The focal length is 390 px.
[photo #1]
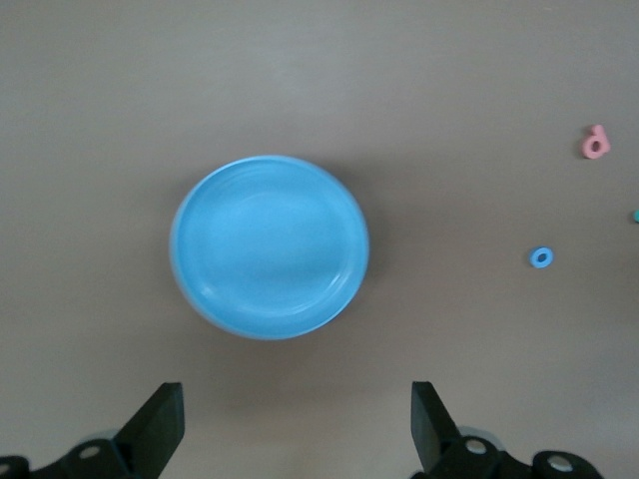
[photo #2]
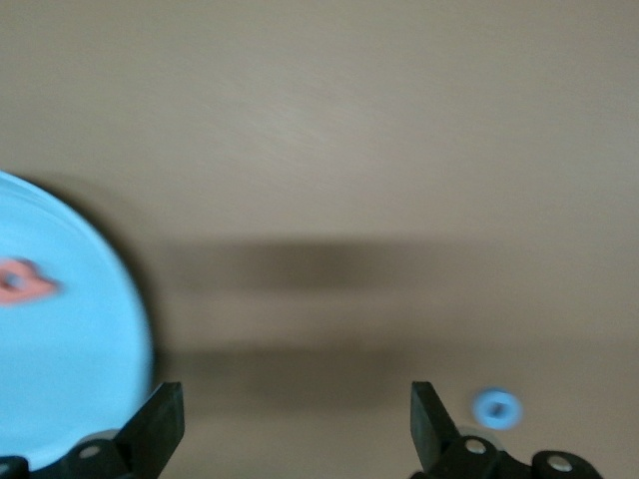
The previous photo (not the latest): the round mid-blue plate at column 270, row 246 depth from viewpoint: 413 mm
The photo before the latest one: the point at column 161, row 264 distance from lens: 416 mm
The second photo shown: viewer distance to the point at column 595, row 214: 235 mm
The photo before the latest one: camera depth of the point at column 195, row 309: 433 mm
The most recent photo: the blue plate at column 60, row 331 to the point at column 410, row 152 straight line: 227 mm
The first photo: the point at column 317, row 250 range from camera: 418 mm
